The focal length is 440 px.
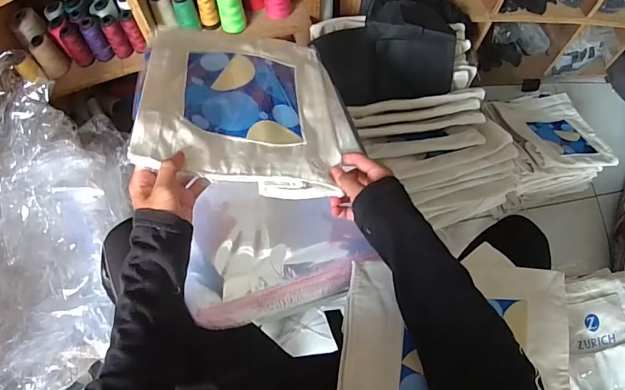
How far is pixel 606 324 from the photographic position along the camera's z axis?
0.71m

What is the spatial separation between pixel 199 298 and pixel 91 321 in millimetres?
223

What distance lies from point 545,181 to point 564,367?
2.227 feet

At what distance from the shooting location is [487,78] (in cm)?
125.6

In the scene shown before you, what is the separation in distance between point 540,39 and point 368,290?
1110 millimetres

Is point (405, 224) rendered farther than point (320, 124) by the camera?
No

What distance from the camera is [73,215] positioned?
27.68 inches

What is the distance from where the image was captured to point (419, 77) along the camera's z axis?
2.739 ft

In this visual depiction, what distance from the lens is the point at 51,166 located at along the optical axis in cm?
69.5

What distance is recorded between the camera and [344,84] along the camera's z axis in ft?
2.85

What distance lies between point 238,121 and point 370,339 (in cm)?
29.3

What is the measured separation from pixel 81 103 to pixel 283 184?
0.88 metres

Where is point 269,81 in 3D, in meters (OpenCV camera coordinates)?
(-0.053, -0.150, 0.566)

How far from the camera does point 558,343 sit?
1.475 ft

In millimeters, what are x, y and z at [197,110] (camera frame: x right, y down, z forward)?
(-137, -105, 514)

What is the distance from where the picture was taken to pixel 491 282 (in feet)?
1.65

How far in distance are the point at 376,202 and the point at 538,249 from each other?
28.1 centimetres

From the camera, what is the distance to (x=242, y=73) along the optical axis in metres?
0.56

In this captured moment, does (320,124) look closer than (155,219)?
No

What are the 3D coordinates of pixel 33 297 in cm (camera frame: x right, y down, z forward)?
(-48.7, 17.1, 63.9)
